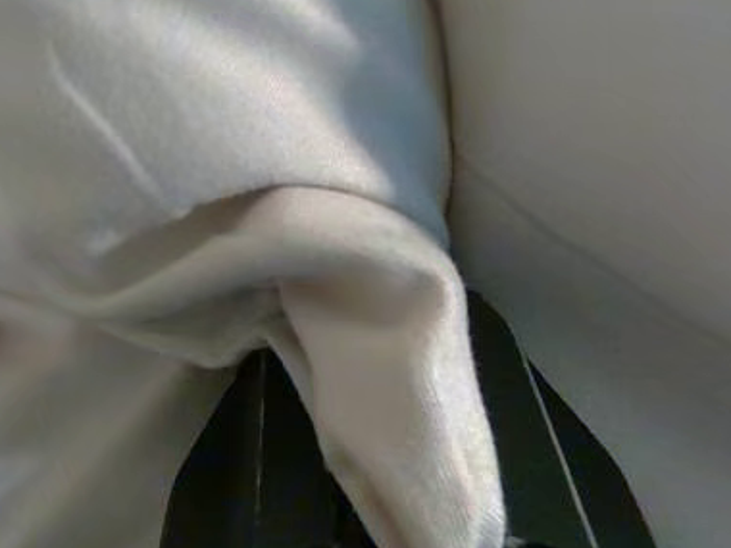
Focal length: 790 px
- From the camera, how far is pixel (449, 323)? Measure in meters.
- 0.063 m.
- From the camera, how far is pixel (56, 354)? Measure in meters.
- 0.085 m.
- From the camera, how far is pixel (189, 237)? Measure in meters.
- 0.062 m.
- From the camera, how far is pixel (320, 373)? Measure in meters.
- 0.061 m.
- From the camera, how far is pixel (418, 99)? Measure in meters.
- 0.072 m.
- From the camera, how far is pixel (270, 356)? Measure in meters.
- 0.069 m.
